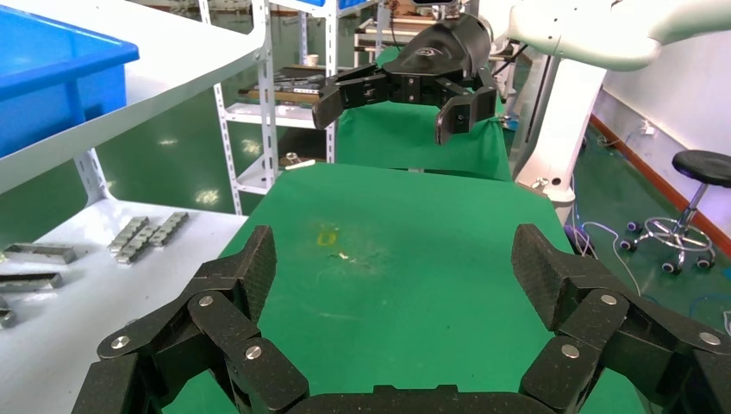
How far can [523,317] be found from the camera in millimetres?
540

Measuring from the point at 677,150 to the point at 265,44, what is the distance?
322.2cm

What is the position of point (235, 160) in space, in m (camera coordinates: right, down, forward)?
(-0.961, -0.373, 2.756)

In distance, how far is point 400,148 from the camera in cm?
143.1

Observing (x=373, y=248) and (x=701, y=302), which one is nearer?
(x=373, y=248)

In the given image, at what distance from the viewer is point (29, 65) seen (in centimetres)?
39.4

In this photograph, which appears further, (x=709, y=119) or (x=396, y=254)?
(x=709, y=119)

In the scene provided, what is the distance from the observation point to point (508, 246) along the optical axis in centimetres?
68.1

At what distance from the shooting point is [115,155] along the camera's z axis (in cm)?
280.9

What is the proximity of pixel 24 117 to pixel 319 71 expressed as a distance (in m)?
1.79

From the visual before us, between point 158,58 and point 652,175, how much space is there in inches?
139.72

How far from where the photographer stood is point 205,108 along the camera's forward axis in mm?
3762

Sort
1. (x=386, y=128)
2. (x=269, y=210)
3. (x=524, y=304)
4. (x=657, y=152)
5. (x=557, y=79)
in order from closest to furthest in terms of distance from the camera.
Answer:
(x=524, y=304), (x=269, y=210), (x=386, y=128), (x=557, y=79), (x=657, y=152)

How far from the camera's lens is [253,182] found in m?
1.84

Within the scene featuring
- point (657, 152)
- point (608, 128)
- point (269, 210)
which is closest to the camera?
point (269, 210)

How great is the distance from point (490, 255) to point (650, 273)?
1.99 m

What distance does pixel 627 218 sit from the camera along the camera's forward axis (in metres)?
2.53

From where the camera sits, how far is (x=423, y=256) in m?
0.64

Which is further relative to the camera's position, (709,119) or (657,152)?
(657,152)

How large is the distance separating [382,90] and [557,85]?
5.734ft

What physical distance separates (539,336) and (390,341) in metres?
0.21

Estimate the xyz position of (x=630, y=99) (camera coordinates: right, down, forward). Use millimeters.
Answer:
(2397, -1017, 3372)

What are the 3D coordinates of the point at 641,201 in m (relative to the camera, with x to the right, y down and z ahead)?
(2.023, -0.075, 2.732)
